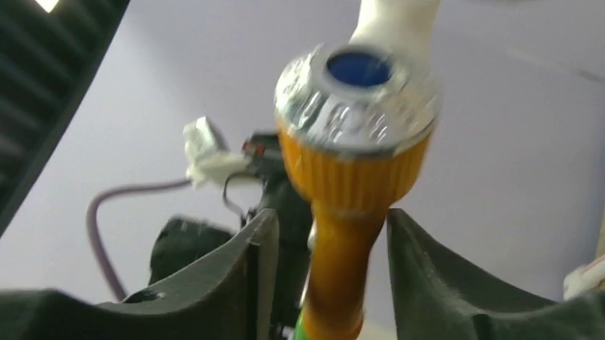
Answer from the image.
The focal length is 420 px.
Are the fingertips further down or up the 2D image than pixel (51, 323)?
up
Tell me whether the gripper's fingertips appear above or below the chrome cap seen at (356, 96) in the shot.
below
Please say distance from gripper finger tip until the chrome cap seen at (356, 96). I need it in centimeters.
6.5cm
